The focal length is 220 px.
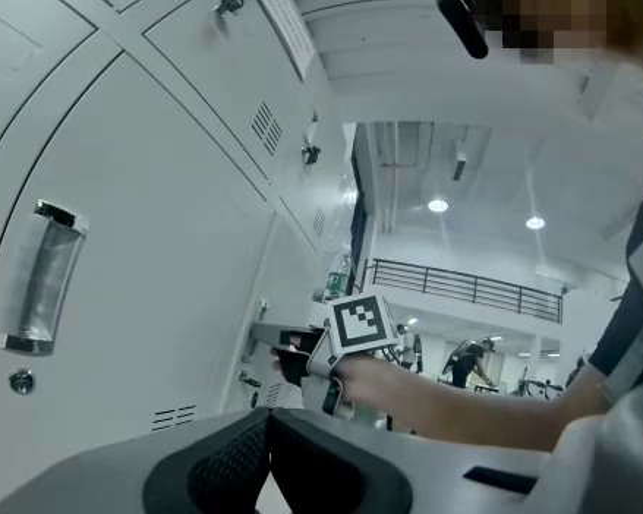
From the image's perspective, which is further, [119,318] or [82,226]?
[119,318]

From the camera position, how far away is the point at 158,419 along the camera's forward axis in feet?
0.521

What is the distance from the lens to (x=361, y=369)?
24.5 centimetres

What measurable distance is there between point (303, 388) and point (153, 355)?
185 mm

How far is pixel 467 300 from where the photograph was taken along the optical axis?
5416 mm

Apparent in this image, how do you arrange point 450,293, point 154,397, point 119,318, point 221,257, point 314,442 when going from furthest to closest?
point 450,293, point 221,257, point 154,397, point 119,318, point 314,442

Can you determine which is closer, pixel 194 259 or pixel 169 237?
pixel 169 237

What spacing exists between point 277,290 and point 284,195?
17.7 centimetres

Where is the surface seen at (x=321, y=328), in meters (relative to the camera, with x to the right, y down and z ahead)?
(0.002, 0.087, 0.264)

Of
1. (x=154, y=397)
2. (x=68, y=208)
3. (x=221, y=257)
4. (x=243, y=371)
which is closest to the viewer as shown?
(x=68, y=208)

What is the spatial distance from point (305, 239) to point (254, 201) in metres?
0.214

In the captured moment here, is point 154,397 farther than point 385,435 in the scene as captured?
Yes

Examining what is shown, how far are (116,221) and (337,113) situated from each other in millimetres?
714

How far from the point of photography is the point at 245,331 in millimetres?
310

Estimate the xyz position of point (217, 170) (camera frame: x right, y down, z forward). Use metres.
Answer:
(-0.117, -0.107, 0.240)

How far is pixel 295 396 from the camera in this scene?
0.503 meters

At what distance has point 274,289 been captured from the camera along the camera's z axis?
15.53 inches

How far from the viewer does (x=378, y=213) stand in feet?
19.812

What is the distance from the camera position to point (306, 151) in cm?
45.7

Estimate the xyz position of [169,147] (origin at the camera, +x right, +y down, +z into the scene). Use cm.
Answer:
(-13.7, -11.3, 17.4)

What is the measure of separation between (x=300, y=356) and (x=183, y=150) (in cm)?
28.5

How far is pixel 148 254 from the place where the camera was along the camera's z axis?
0.161 m

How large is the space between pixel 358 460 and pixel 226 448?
1.80 inches
